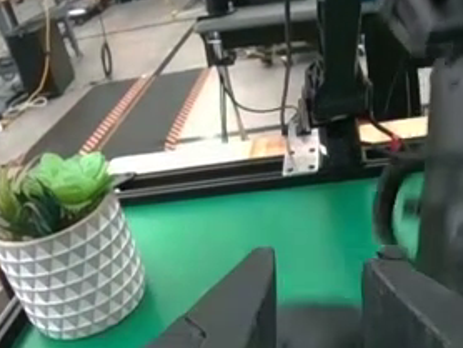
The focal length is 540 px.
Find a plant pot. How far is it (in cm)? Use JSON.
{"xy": [74, 270], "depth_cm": 51.9}
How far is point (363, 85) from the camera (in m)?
0.650
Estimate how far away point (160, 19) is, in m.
5.516
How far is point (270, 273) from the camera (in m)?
0.092
